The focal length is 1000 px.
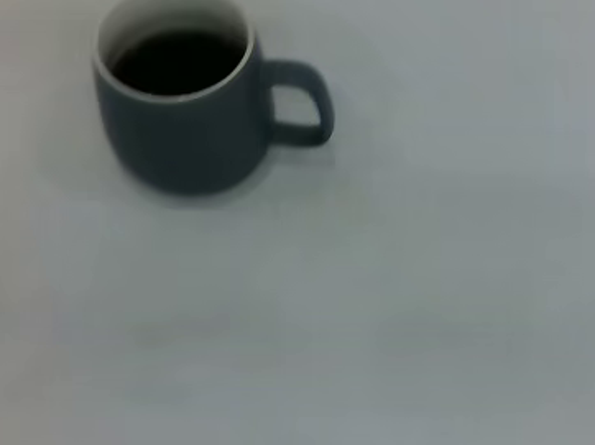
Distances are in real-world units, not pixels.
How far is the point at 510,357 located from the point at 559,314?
1.53 inches

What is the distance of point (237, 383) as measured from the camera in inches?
20.20

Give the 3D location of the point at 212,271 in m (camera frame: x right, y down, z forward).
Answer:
(-0.046, 0.027, 0.548)

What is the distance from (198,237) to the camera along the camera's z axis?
0.560 m

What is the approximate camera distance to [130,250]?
555 millimetres

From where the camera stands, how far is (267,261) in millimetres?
552

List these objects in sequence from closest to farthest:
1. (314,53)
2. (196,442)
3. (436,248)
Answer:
(196,442)
(436,248)
(314,53)

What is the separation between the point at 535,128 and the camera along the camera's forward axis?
602mm

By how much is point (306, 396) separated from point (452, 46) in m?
0.254

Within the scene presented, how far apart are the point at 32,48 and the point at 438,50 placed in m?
0.251

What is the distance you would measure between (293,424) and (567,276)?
174 mm

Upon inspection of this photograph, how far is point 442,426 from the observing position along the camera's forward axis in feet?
1.641

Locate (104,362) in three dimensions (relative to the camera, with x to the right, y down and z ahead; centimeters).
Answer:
(-10.0, 7.3, 52.0)

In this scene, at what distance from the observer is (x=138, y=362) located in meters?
0.519

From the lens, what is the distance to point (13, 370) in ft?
1.696

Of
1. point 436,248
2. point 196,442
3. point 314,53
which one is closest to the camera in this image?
point 196,442

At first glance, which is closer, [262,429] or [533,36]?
[262,429]

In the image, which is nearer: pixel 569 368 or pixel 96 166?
pixel 569 368

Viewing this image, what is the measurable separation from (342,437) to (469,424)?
0.065 m

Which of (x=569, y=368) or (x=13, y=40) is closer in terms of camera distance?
(x=569, y=368)

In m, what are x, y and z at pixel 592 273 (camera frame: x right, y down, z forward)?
(0.163, 0.028, 0.548)

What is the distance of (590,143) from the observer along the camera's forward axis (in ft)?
1.955

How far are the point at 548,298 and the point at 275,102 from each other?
200 mm
